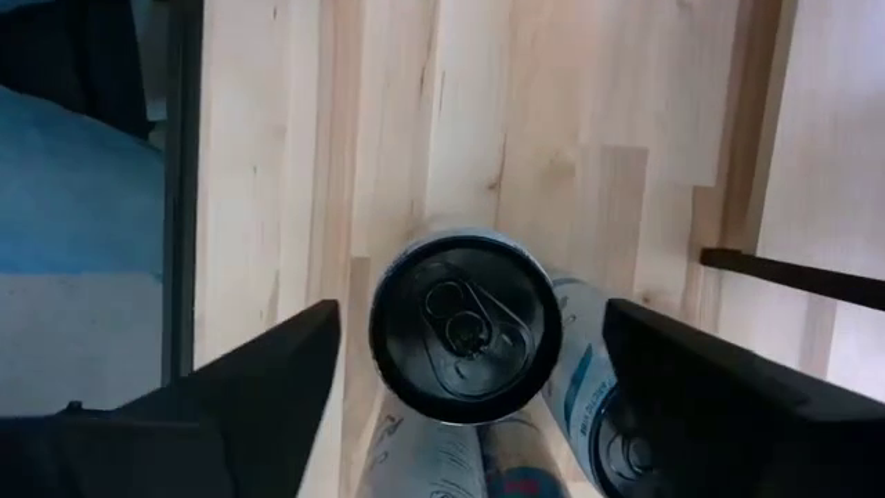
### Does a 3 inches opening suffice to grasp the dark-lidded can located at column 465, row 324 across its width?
Yes

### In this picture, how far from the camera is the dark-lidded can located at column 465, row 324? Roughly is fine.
13 centimetres

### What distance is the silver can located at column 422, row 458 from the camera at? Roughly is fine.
18 centimetres

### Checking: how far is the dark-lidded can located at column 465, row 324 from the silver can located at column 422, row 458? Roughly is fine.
8 centimetres

